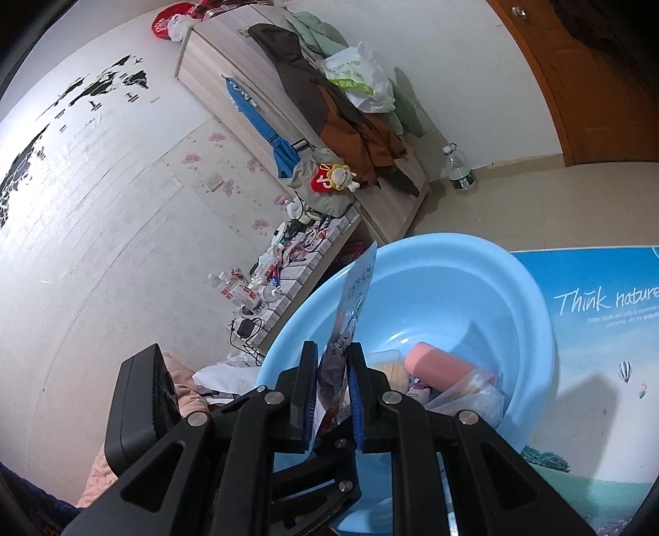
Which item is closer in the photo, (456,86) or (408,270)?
(408,270)

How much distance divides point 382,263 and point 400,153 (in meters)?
1.045

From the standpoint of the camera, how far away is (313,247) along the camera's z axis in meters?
1.077

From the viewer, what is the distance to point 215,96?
3.184 feet

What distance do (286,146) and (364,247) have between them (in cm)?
65.4

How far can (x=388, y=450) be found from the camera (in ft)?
0.213

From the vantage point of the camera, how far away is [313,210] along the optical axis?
3.997 ft

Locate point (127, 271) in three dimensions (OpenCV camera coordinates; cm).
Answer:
(-97.9, -5.8, 92.5)

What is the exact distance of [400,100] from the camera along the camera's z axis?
100.8 cm

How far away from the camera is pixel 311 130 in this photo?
964mm

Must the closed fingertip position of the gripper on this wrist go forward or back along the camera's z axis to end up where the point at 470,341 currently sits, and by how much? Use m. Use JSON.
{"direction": "forward", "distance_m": 0.080}

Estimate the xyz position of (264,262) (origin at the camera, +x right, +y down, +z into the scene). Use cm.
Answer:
(-30.5, -9.4, 114.2)

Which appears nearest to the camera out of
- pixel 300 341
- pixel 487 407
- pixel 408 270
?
pixel 487 407

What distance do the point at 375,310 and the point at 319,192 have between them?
0.862 meters

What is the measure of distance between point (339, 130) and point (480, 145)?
927mm

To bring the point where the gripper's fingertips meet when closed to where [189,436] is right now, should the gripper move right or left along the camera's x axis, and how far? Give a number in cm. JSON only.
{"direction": "left", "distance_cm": 4.2}

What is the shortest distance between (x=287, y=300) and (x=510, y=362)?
86.5 centimetres

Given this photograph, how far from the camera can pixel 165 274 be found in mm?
1041

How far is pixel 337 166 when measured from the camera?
3.171ft

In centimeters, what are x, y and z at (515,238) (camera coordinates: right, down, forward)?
(84.0, -20.3, 91.0)

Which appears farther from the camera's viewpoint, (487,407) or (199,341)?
(199,341)

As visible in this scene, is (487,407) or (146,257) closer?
(487,407)

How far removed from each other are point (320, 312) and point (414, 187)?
51.66 inches

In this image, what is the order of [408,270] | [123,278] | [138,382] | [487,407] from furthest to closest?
[123,278] > [408,270] > [487,407] > [138,382]

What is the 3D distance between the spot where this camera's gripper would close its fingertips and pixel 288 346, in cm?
15.5

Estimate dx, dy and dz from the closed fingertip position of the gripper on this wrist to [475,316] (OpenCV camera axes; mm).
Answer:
(132, -6, 72)

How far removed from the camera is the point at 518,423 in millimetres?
78
